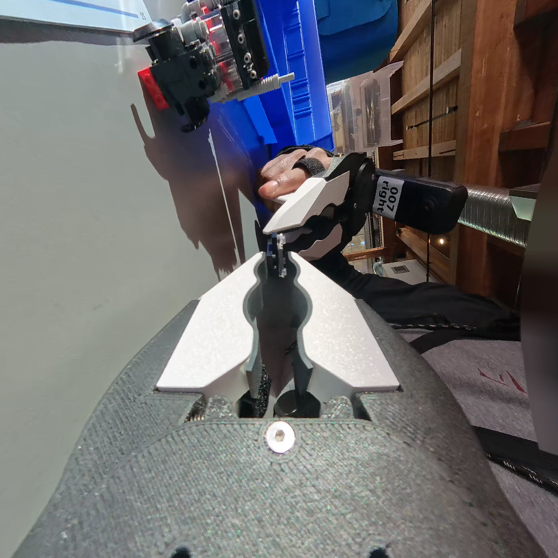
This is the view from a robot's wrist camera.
Can you tell if the model at (205, 60) is closer to the camera than pixel (118, 495)? Answer yes or no. No
is the sub-assembly at (279, 241) behind pixel (193, 384) depth-wise
Answer yes or no. Yes
Range to pixel (478, 90), in mm? Roughly is fine. Leave out the unit. 2837
Say how much deeper pixel (247, 216) sits than pixel (129, 138). Use mm. Roughly is fine. Leave out the unit. 139
At what distance from the camera does pixel (99, 356) appear, in mm? Roughly is fine. Leave out the unit. 76
Give me the range from the camera to pixel (317, 153). Use mm. Roughly is fine. Leave out the unit. 236
